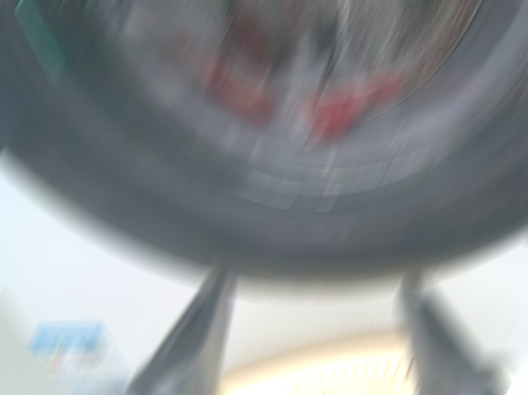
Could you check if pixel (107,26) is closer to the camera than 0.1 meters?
no
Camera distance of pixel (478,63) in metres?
0.283 meters
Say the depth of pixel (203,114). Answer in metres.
0.318 meters
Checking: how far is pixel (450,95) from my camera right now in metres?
0.294 meters
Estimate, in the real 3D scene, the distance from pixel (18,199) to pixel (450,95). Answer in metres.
0.320 meters
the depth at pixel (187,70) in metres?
0.312 meters
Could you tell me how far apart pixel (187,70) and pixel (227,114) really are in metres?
0.039 meters
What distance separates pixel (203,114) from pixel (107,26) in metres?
0.077 meters
